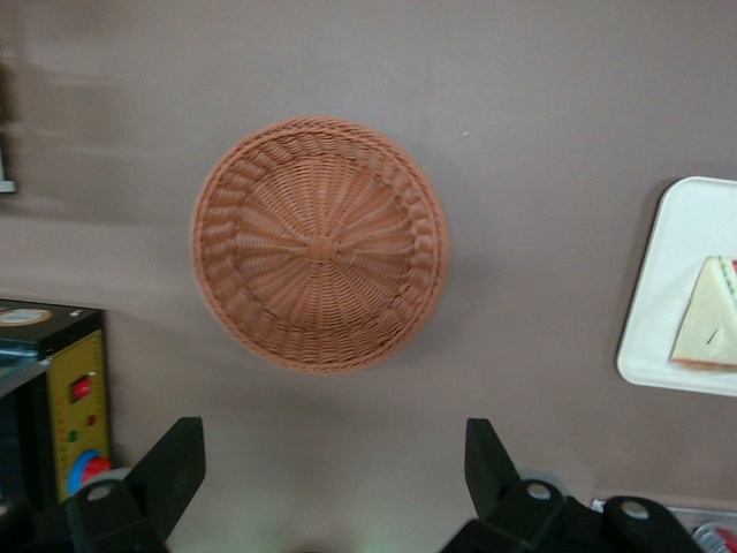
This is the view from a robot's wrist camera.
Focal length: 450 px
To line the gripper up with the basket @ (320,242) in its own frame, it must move 37 mm up.
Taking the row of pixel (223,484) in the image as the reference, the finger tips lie above it.
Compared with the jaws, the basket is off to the left.
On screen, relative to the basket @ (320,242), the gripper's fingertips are lower.
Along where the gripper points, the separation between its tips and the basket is 389 mm.
